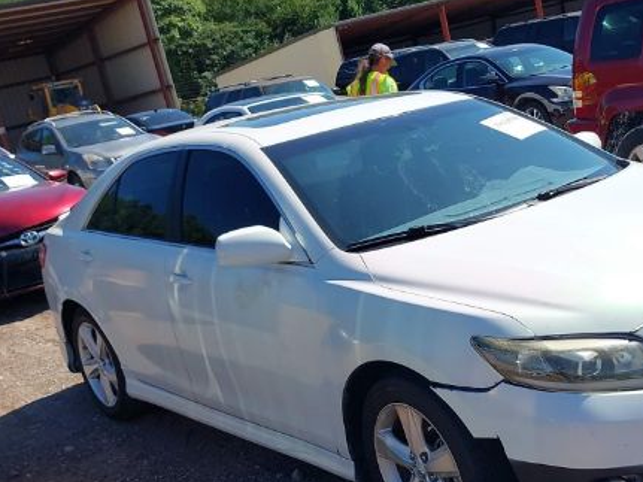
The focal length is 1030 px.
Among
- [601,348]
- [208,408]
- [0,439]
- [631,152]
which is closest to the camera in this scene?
[601,348]

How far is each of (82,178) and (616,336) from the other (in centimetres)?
1471

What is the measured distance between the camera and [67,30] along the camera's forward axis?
36.3 meters

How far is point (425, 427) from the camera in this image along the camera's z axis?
359 centimetres

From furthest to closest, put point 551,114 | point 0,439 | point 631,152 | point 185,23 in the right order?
point 185,23 → point 551,114 → point 631,152 → point 0,439

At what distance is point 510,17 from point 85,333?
1541 inches

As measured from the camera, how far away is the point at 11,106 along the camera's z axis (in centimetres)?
4311

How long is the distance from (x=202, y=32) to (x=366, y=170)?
5168 cm

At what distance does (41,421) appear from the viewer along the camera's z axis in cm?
685

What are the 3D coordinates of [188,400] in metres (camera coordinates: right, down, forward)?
(-0.66, 0.80, 5.19)

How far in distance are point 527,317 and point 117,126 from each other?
638 inches

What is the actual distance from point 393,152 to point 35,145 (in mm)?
15756

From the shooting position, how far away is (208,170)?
16.2 feet

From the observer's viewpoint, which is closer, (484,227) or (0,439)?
(484,227)

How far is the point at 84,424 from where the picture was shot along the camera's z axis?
21.5ft

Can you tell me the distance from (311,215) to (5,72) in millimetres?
41321

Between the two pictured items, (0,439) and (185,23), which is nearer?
(0,439)

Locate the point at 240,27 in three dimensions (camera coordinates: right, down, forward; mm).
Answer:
(-4334, -11720, 58542)

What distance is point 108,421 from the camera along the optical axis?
6467 millimetres

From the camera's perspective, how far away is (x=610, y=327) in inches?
123

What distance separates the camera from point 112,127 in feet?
61.2

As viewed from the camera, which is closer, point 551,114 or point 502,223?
point 502,223

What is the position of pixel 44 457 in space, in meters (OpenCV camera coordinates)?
(-1.61, 1.27, 6.12)
